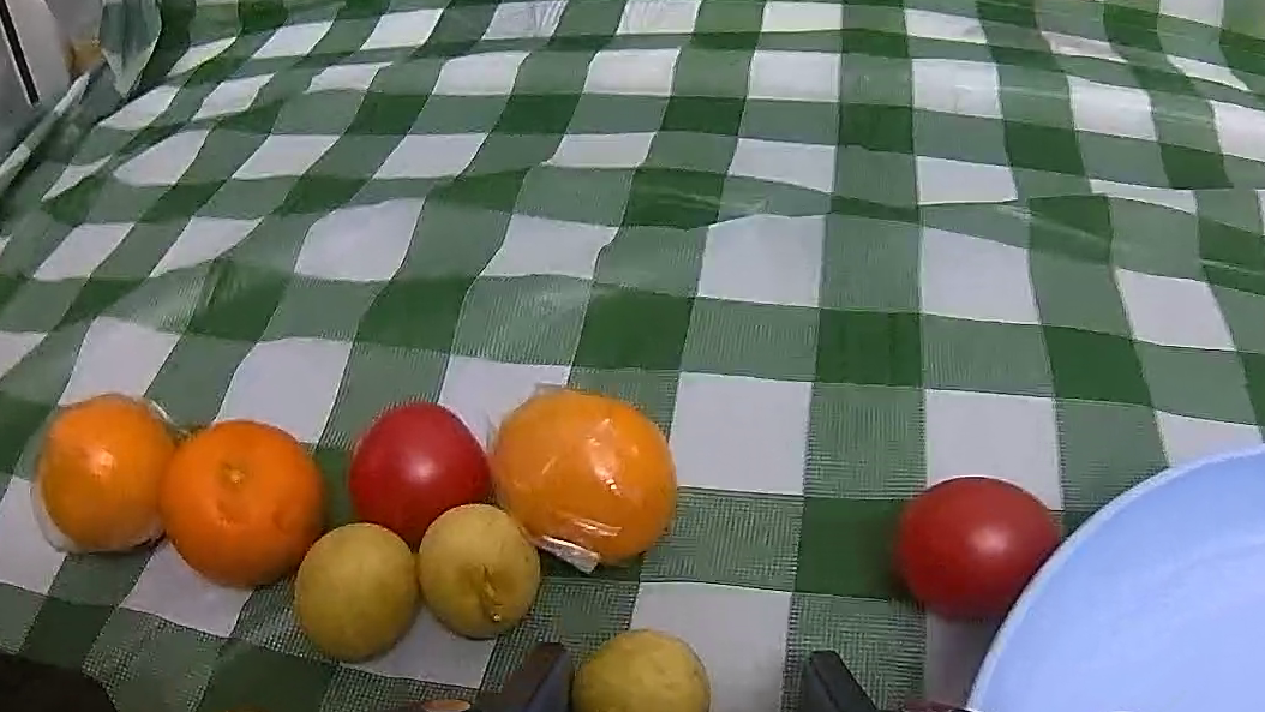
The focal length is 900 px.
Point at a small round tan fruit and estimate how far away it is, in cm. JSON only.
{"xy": [479, 572], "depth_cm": 17.3}
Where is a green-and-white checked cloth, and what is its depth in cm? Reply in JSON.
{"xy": [1059, 72], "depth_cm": 30.5}
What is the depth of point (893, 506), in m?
0.195
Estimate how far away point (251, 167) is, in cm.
29.4
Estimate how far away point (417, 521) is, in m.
0.186
